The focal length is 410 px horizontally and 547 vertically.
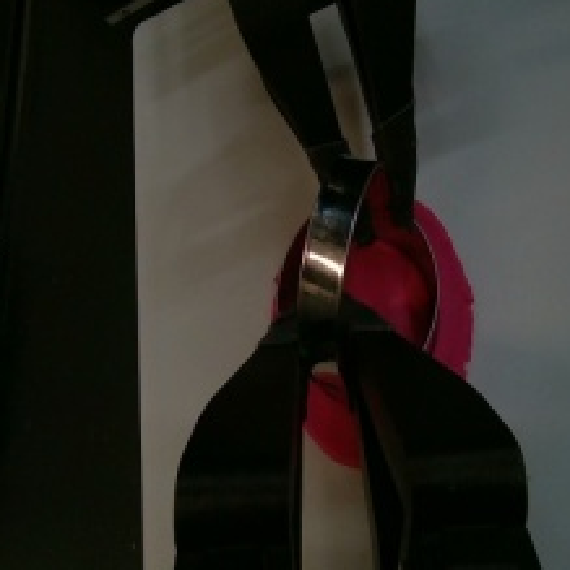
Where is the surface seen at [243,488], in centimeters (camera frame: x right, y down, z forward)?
(-0.7, 2.7, 7.1)

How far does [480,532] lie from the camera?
2.68 inches

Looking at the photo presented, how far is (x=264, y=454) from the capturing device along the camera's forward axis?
7.5 centimetres

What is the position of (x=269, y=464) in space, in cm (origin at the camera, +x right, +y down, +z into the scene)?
(-0.3, 2.4, 7.3)

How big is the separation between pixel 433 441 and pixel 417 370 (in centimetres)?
2.6

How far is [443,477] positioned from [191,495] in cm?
4.4

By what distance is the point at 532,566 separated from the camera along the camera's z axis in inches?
2.53

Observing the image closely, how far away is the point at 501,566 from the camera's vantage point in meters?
0.064

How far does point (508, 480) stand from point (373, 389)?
33 millimetres

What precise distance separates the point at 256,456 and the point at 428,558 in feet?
0.107

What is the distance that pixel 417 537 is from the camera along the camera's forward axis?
7.0 centimetres

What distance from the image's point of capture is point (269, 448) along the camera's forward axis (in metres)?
0.077

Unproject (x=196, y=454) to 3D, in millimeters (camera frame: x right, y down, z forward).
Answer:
(-17, 24, 76)

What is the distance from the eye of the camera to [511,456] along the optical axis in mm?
70

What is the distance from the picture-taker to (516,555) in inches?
2.58

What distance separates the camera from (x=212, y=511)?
0.230 feet
